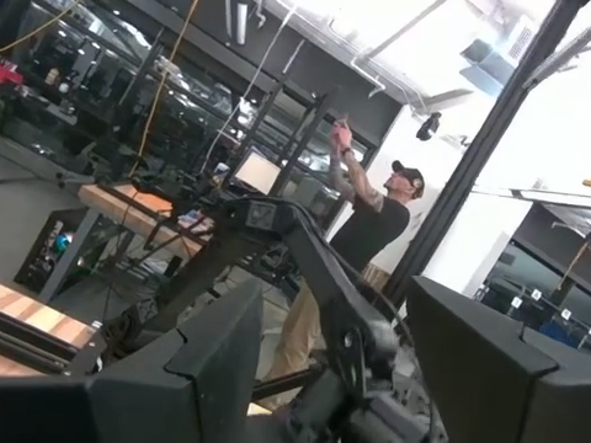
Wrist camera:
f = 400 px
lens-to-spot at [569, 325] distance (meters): 4.15
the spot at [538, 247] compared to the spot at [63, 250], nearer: spot at [63, 250]
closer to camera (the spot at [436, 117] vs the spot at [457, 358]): spot at [457, 358]
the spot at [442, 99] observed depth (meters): 4.25
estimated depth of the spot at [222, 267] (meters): 0.61
